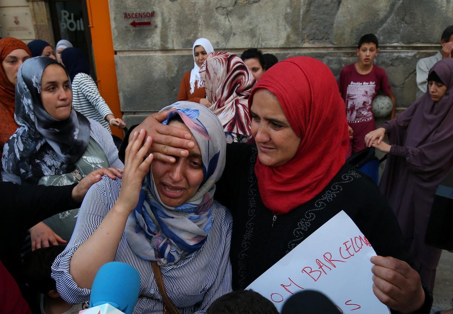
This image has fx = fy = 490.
**Question:** Estimate the camera's range to the black top located at <299, 221>.
**Answer:** The depth is 41.3 in.

**Question:** What's the as-the-crow-flies distance from the microphone located at <309, 304> to the blue microphone windscreen located at <116, 287>?
**Answer:** 12.1 in or so.

**Question:** If I drew a straight line from the woman in red hijab located at <301, 182> to the black top located at <299, 221>, how long would it be?
**Answer:** My estimate is 3.4 in.

**Question:** What's the z-distance of the microphone located at <309, 304> from the camera?
**Answer:** I'd estimate 30.7 in.

